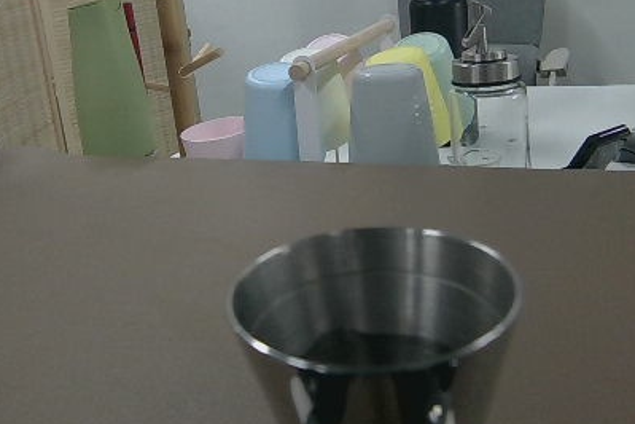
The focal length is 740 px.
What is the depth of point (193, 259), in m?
0.420
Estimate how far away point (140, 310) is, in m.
0.368
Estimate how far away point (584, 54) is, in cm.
229.4
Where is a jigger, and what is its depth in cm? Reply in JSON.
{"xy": [376, 330], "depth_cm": 14.8}
